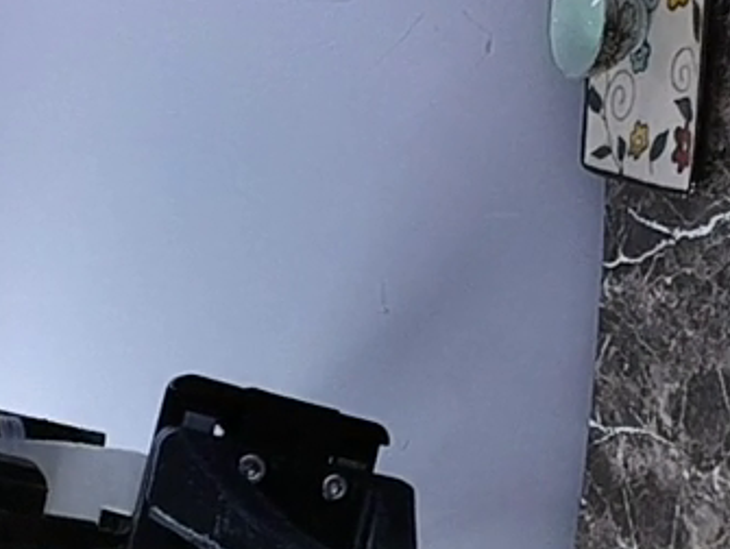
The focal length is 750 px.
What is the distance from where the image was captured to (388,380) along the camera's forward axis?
2.485 feet

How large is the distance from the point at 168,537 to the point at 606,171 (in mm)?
599

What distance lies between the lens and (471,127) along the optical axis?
755 millimetres

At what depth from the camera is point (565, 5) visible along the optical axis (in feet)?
2.158

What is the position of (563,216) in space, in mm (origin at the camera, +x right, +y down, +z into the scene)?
(211, -62, 775)

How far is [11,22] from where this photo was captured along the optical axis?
2.210ft

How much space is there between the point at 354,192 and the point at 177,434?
0.585 metres

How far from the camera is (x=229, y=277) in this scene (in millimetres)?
726

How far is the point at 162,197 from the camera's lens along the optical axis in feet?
2.332

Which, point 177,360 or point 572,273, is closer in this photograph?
point 177,360

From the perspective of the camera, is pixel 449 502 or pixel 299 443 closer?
pixel 299 443

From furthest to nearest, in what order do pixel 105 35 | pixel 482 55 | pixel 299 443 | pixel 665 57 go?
pixel 482 55
pixel 105 35
pixel 665 57
pixel 299 443

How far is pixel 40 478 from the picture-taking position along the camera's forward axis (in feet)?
0.536

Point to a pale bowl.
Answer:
[582, 11]

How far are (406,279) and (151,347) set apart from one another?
26.4 cm

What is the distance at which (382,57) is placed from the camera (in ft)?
2.419

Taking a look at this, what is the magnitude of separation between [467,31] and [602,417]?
1.364 feet

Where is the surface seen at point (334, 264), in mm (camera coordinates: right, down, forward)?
(-30, -10, 742)
